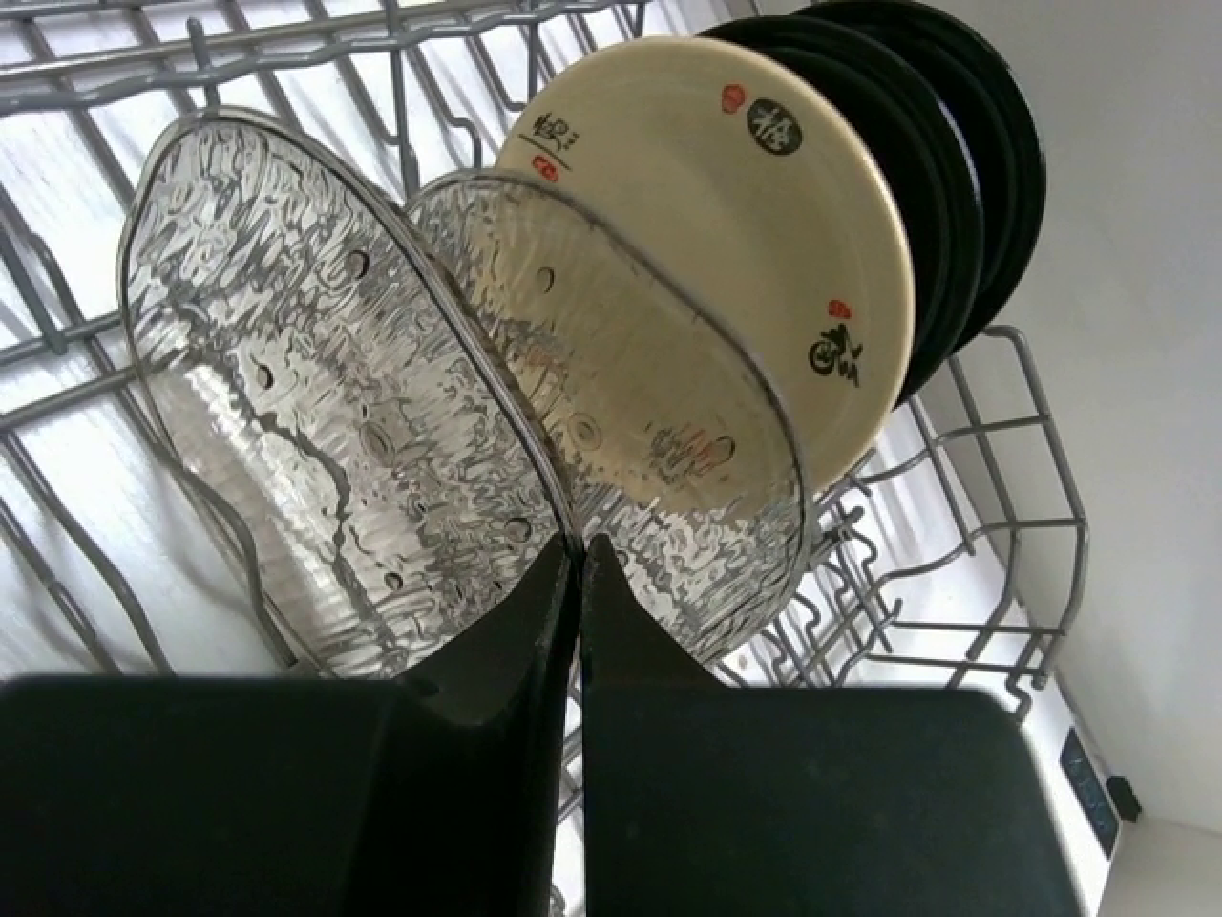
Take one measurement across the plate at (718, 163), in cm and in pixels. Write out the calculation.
Real span ≈ 12.7 cm
Edges: (588, 57), (902, 378)
Span in the image = √((902 − 588)² + (378 − 57)²) = 449 px
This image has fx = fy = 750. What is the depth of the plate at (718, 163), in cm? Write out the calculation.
Depth = focal length × real span ÷ span in the image = 750 × 12.7 ÷ 449 = 21.2 cm
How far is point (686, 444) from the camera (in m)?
0.188
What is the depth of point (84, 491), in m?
0.204
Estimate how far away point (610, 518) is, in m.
0.204
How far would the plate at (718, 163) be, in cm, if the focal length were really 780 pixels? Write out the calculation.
Depth = focal length × real span ÷ span in the image = 780 × 12.7 ÷ 449 = 22.1 cm
